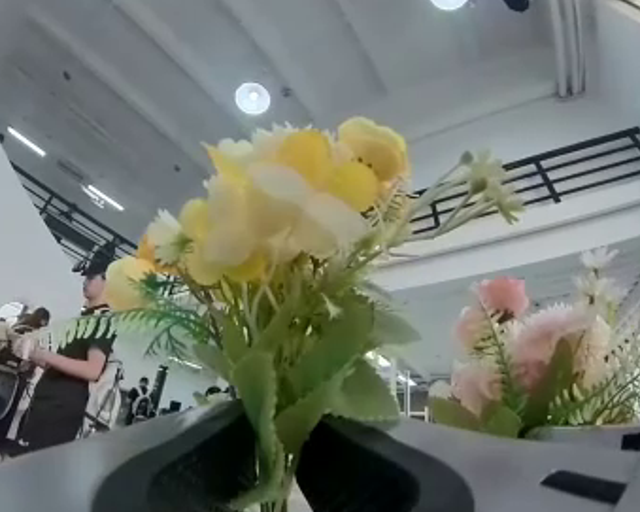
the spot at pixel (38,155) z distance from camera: 439.9 cm
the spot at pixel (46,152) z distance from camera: 449.5 cm
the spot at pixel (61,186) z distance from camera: 514.6 cm
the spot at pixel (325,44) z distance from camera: 364.7 cm
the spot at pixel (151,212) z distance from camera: 638.1 cm
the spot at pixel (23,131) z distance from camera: 396.0 cm
